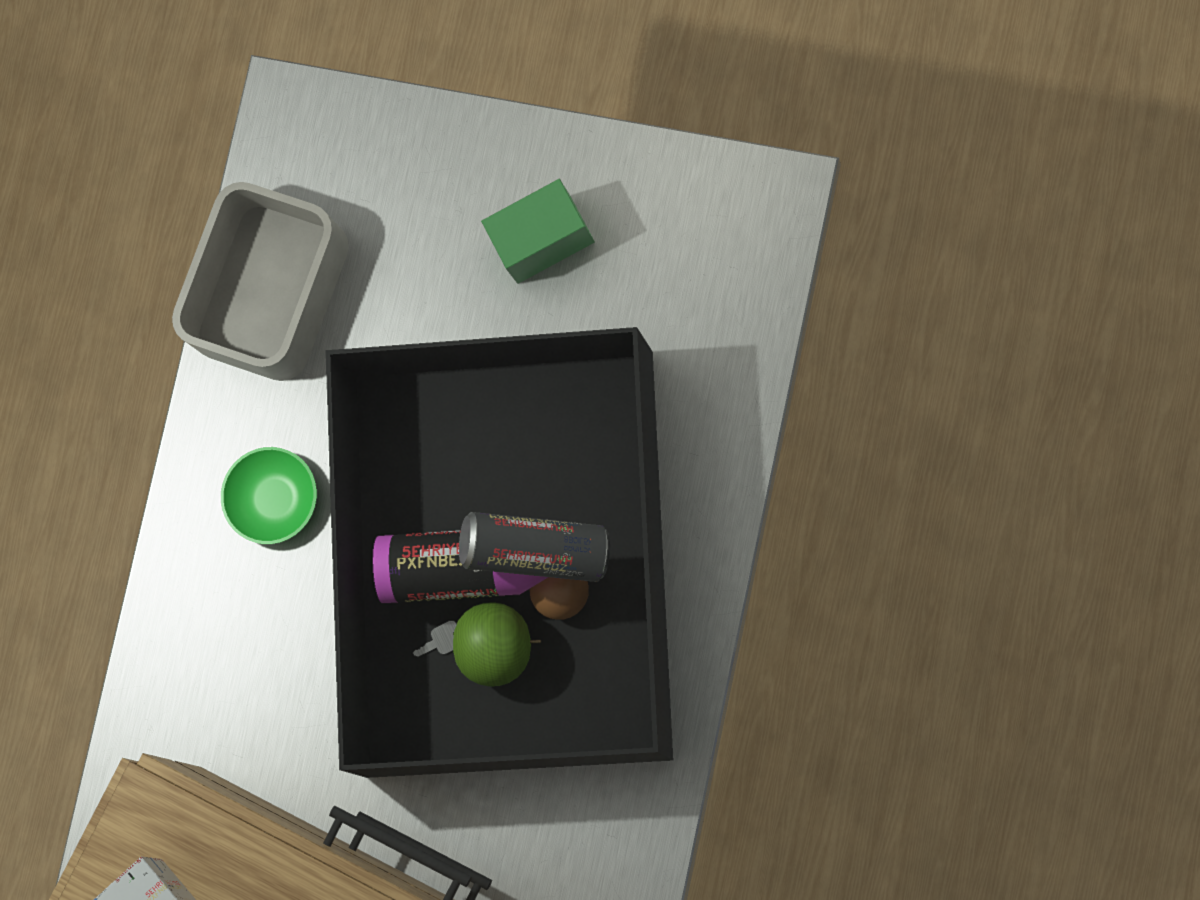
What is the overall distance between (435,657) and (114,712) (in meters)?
0.325

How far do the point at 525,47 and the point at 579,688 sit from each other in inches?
50.44

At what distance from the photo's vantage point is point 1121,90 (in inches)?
155.88

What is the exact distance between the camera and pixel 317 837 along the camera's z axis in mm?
2923

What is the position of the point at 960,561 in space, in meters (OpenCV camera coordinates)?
(0.445, 0.138, 3.892)

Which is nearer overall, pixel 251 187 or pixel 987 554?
pixel 251 187

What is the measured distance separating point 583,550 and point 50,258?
1429 millimetres

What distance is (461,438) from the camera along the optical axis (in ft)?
10.165

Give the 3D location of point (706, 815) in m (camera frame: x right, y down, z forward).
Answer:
(0.131, 0.450, 3.886)

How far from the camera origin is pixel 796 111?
401.4 centimetres

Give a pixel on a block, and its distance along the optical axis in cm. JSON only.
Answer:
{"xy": [537, 231], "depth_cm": 305.2}

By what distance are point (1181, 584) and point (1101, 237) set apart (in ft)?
1.460

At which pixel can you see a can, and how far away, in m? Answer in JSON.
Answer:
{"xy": [534, 547], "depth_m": 2.914}

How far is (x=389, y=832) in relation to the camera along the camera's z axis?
2984 millimetres

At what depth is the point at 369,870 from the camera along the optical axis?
2.844 metres

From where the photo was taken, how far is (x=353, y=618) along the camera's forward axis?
303.1 centimetres

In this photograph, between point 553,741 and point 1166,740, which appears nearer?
point 553,741

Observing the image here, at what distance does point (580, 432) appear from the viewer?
3083 millimetres

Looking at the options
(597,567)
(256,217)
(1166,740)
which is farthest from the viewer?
(1166,740)
